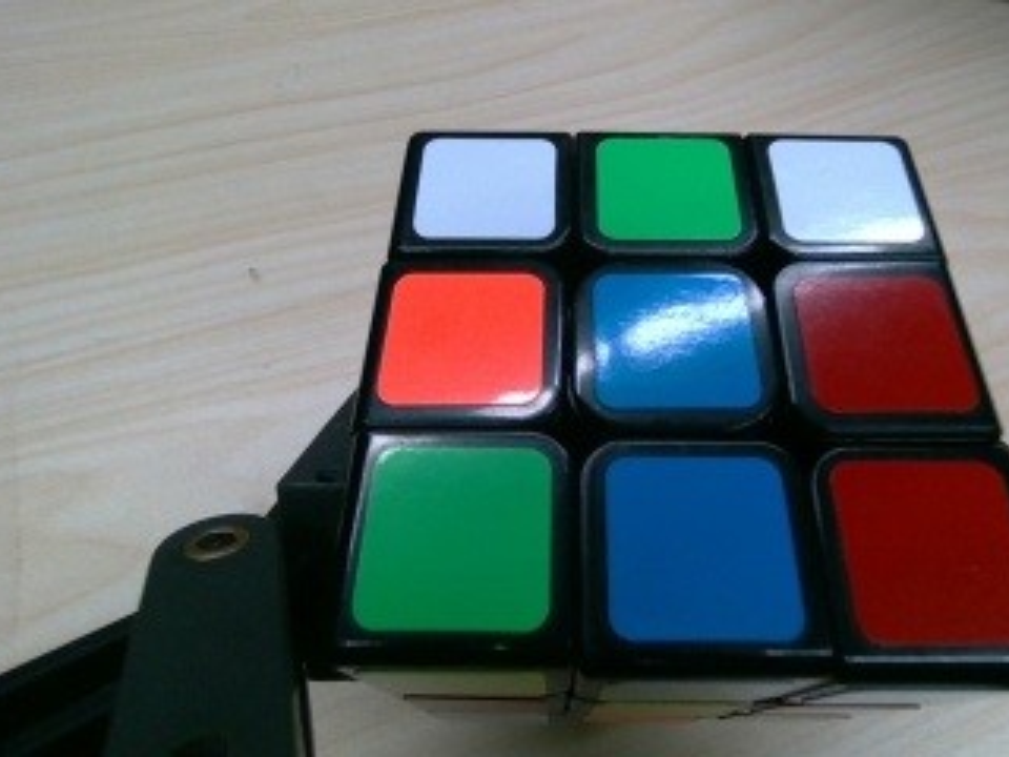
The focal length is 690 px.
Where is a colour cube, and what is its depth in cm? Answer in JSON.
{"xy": [692, 525], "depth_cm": 6.1}
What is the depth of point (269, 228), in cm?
18.8
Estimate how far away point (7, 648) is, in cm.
13.1
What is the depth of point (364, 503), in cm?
6.2
